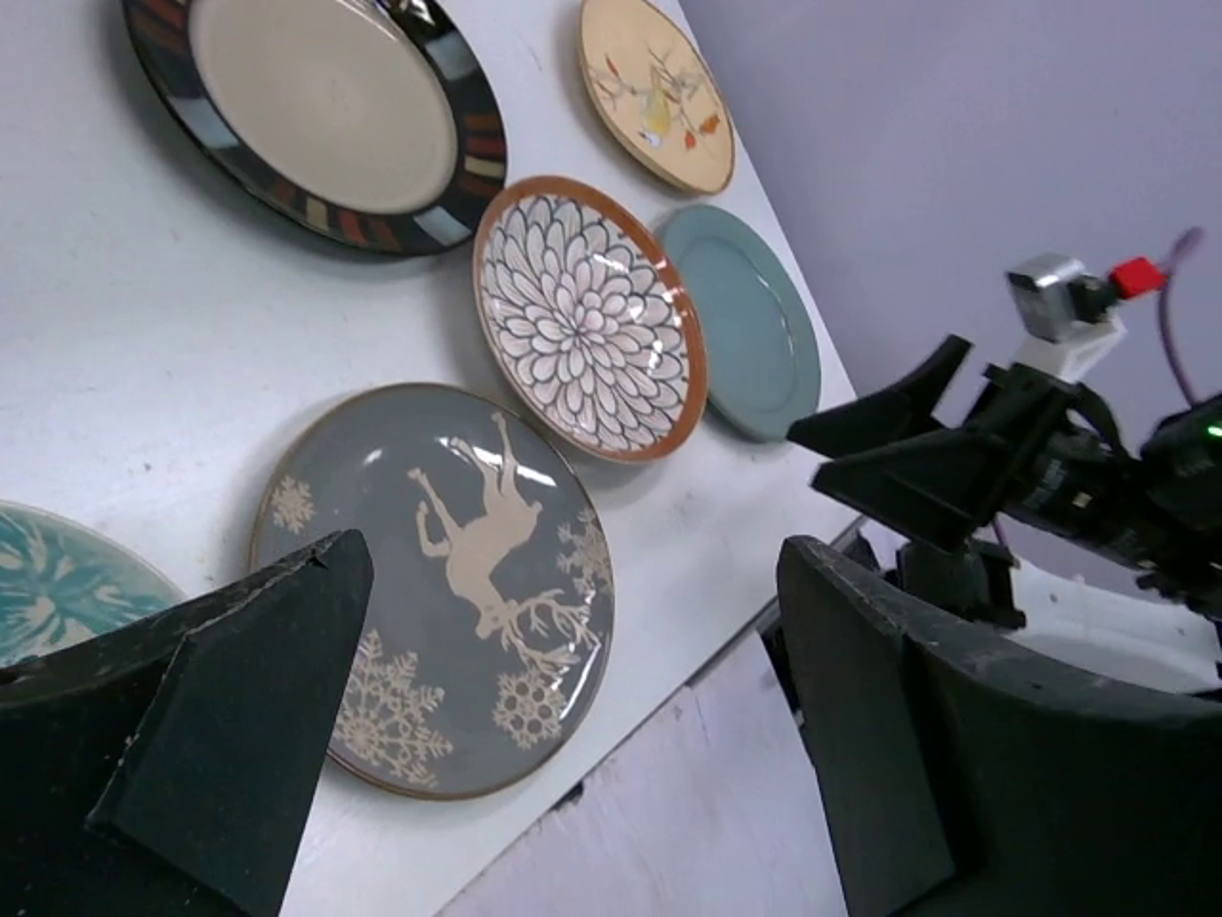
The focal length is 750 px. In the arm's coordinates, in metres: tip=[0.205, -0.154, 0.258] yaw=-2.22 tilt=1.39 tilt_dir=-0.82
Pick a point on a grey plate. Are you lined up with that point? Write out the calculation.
Grey plate: pixel (442, 575)
Where the gripper would land if it went straight down: (198, 688)
Error right in the image ≈ 0.105 m
Error up in the image ≈ 0.068 m
Image right, in the arm's axes = (cos(yaw), sin(yaw)) = (cos(-2.22), sin(-2.22)) = (-0.605, -0.797)
Image up, in the arm's axes = (-sin(yaw), cos(yaw)) = (0.797, -0.605)
Move = error right × image right + error up × image up = 0.105 × (-0.605, -0.797) + 0.068 × (0.797, -0.605) = (-0.009, -0.125) m
Goal = tip + move = (0.205, -0.154) + (-0.009, -0.125) = (0.196, -0.279) m
Distance to move = √((-0.009)² + (-0.125)²) = 0.125 m
Lined up (within 0.02 m)? 0.125 ≥ 0.02, so no
